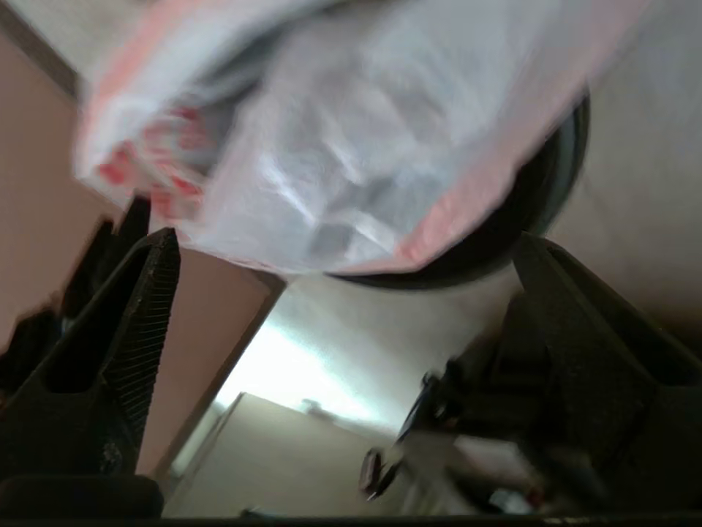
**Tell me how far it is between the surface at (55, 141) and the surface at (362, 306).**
22.9 inches

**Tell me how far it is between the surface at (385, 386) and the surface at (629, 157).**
29.6 inches

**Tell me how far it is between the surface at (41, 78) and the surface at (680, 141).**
33.7 inches

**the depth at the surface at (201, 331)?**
33.9 inches

